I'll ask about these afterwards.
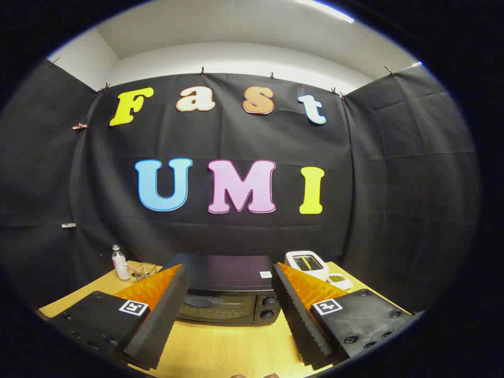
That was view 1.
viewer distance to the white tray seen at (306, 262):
53 centimeters
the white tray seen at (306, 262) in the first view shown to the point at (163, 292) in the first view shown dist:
56 centimeters
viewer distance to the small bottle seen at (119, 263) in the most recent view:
46 centimeters
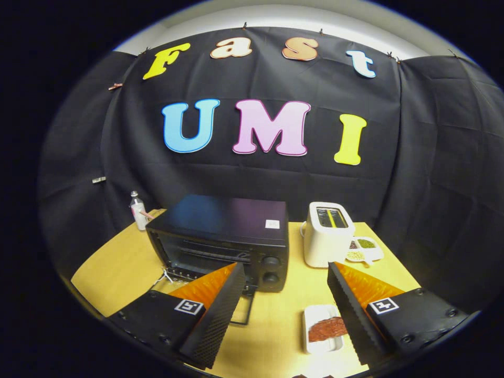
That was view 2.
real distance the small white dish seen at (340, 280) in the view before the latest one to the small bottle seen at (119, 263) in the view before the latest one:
89 centimeters
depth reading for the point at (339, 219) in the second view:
43 centimeters
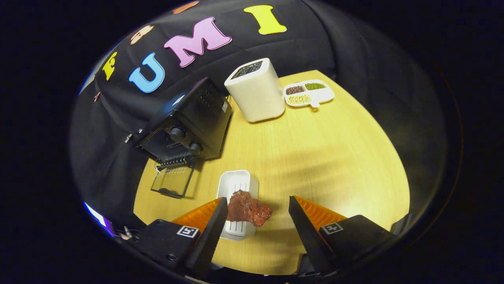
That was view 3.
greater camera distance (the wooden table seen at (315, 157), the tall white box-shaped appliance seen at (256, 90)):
the tall white box-shaped appliance
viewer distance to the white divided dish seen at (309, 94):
34 centimeters
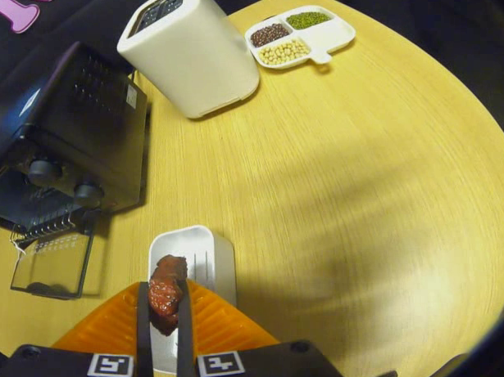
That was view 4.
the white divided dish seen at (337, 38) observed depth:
30 centimeters
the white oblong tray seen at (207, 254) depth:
22 centimeters
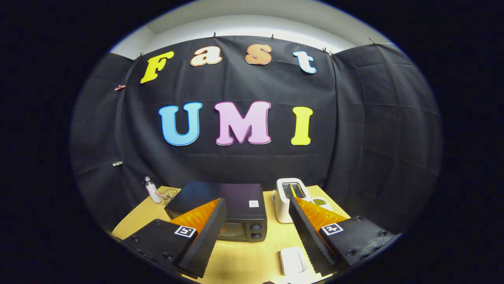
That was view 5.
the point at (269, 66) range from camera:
76 centimeters
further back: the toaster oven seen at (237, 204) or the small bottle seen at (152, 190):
the small bottle
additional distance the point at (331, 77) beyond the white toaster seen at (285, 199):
41 centimeters
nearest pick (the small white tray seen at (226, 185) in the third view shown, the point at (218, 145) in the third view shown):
the small white tray seen at (226, 185) in the third view shown
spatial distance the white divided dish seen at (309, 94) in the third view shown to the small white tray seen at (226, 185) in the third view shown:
37 centimeters
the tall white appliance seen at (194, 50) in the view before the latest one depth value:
25 centimeters
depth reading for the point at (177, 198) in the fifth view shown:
36 centimeters
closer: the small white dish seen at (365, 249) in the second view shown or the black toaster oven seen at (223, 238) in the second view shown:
the black toaster oven
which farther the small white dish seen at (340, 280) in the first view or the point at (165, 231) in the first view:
the point at (165, 231) in the first view
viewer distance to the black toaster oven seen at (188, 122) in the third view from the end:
26 centimeters
